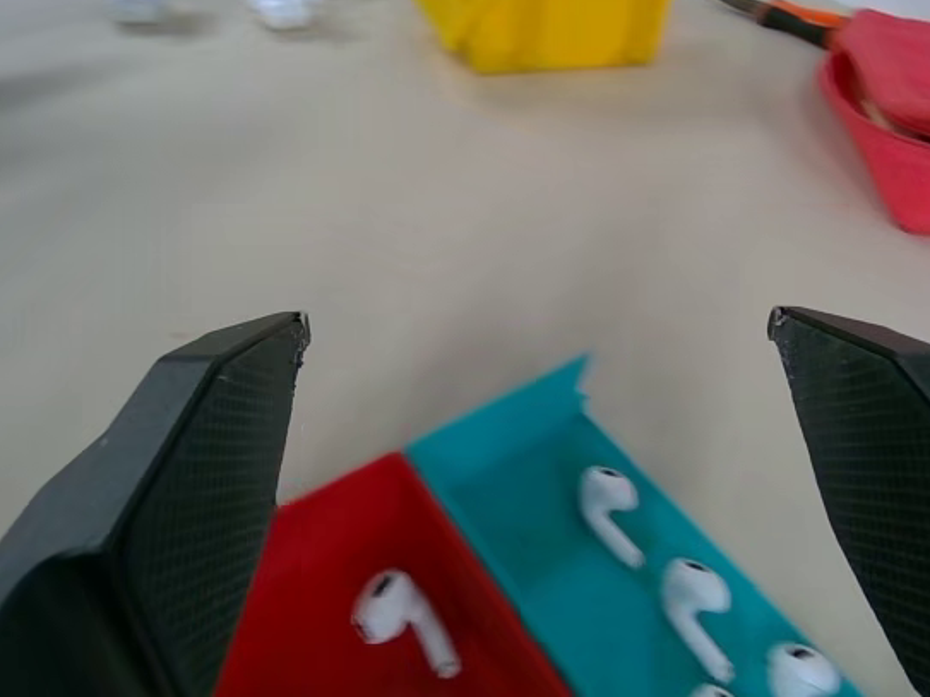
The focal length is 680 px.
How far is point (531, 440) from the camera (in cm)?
22.9
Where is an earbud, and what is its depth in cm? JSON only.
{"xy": [607, 492], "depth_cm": 20.9}
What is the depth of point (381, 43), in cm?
49.1
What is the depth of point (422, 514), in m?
0.189
